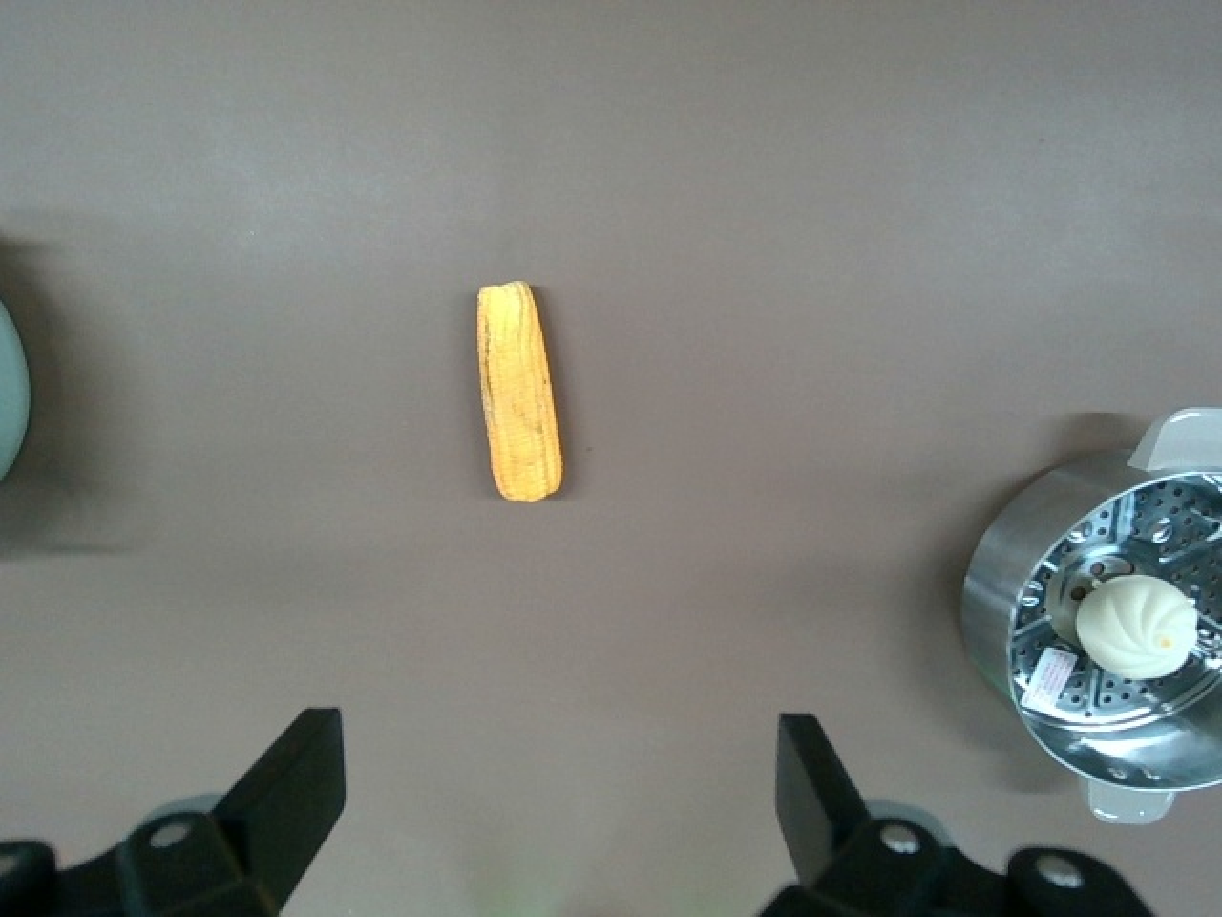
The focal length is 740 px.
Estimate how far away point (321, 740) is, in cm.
13.8
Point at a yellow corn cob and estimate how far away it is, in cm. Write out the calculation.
Pixel: (516, 381)
Edges: (501, 285), (532, 501)
Size in pixels = √((532 - 501)² + (501 - 285)²) = 218 px
Physical size ≈ 15.2 cm
Distance = focal length · physical size / size in pixels = 740 · 15.2 / 218 = 51.6 cm
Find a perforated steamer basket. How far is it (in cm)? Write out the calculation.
Pixel: (1135, 725)
Edges: (1092, 457), (1092, 807)
Size in pixels = 807 - 457 = 350 px
Physical size ≈ 26.5 cm
Distance = focal length · physical size / size in pixels = 740 · 26.5 / 350 = 56.0 cm
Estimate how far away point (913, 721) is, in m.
0.607
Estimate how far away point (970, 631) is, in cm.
56.3
